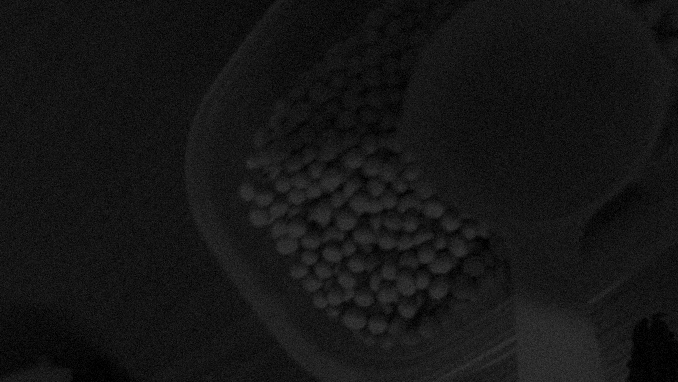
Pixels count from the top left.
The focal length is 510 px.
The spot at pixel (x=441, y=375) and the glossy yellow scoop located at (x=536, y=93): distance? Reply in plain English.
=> That's roughly 85 millimetres.
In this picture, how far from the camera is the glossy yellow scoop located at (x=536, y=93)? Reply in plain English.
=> It's 142 millimetres away.
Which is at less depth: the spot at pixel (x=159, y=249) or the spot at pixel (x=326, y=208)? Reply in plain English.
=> The spot at pixel (x=326, y=208) sits closer.
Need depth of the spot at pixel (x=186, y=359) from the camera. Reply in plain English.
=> The camera is 265 millimetres from the spot at pixel (x=186, y=359).
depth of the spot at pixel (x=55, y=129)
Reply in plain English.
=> 289 millimetres or so.
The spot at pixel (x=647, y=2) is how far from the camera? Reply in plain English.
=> Roughly 132 millimetres from the viewpoint.
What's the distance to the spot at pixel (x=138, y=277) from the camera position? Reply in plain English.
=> It's 273 millimetres away.
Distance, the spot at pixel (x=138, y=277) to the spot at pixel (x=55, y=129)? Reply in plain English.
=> Looks like 97 millimetres.
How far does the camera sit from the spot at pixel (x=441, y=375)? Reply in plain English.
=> Roughly 141 millimetres from the viewpoint.
